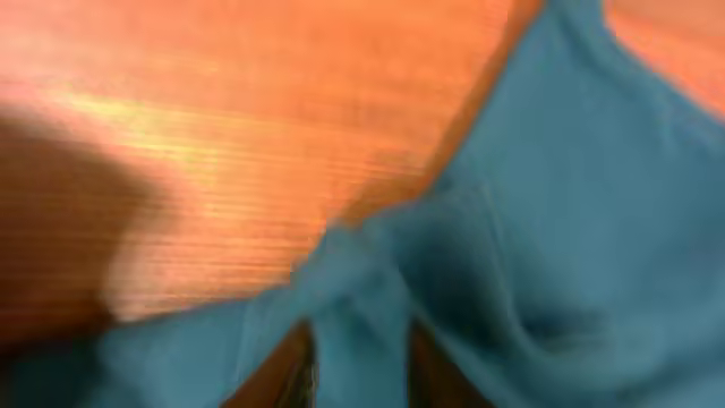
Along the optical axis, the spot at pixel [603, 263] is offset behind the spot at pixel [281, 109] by 37 mm.
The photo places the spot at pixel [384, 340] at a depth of 152 mm.
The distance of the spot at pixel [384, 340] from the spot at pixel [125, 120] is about 132 mm.
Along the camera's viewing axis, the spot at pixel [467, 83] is 179 mm out.
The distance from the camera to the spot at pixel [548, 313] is 176 mm.
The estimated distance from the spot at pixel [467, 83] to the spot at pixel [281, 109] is 91 mm.
